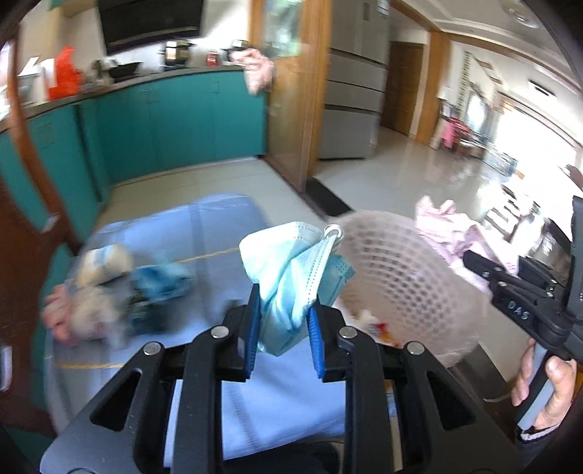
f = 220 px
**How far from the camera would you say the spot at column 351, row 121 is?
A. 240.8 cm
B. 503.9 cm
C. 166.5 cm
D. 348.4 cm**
C.

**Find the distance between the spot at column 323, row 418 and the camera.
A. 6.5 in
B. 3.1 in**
A.

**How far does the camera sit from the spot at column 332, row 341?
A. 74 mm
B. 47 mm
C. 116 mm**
A.

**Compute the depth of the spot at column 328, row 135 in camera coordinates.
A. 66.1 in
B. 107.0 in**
A.

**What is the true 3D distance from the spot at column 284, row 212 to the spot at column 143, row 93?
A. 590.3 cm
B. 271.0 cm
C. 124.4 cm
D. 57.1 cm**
C.

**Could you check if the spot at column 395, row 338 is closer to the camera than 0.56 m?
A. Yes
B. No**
A.

